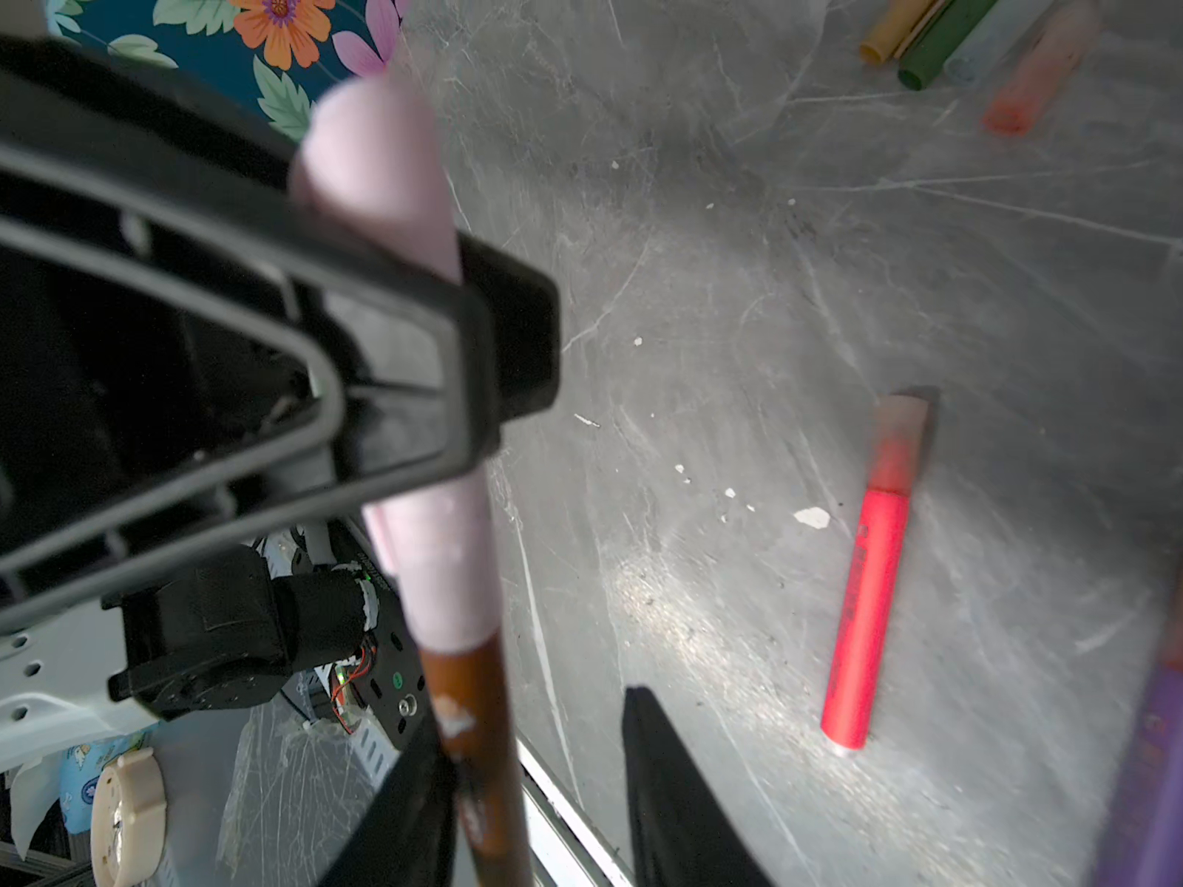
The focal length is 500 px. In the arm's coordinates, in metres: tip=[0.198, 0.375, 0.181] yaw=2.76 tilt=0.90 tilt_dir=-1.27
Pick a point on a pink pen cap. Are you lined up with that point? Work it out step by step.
Pink pen cap: pixel (1051, 60)
Spot straight below the gripper: (769, 604)
Gap right in the image ≈ 0.116 m
Gap up in the image ≈ 0.191 m
Image right, in the arm's axes = (cos(yaw), sin(yaw)) = (cos(2.76), sin(2.76)) = (-0.928, 0.372)
Image up, in the arm's axes = (-sin(yaw), cos(yaw)) = (-0.372, -0.928)
Move = gap right × image right + gap up × image up = 0.116 × (-0.928, 0.372) + 0.191 × (-0.372, -0.928) = (-0.179, -0.134) m
Target = tip + move = (0.198, 0.375) + (-0.179, -0.134) = (0.019, 0.241) m
Distance to move = √((-0.179)² + (-0.134)²) = 0.224 m
Lined up (within 0.02 m)? 0.224 ≥ 0.02, so no
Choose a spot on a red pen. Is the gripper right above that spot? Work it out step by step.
Red pen: pixel (899, 411)
Spot straight below the gripper: (769, 604)
Gap right in the image ≈ 0.056 m
Gap up in the image ≈ 0.074 m
Image right, in the arm's axes = (cos(yaw), sin(yaw)) = (cos(2.76), sin(2.76)) = (-0.928, 0.372)
Image up, in the arm's axes = (-sin(yaw), cos(yaw)) = (-0.372, -0.928)
Move = gap right × image right + gap up × image up = 0.056 × (-0.928, 0.372) + 0.074 × (-0.372, -0.928) = (-0.079, -0.048) m
Target = tip + move = (0.198, 0.375) + (-0.079, -0.048) = (0.119, 0.327) m
Distance to move = √((-0.079)² + (-0.048)²) = 0.092 m
Lined up (within 0.02 m)? 0.092 ≥ 0.02, so no
